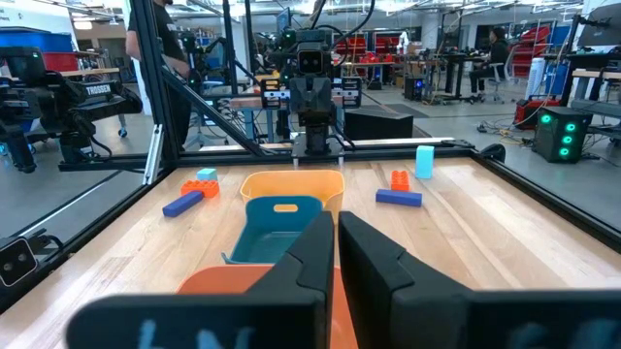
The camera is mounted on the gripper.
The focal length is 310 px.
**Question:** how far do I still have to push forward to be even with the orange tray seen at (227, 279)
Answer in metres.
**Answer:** 0.138

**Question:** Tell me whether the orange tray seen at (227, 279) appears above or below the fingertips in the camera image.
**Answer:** below

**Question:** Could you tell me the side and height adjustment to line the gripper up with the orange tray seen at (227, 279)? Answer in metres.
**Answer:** left: 0.086; down: 0.138

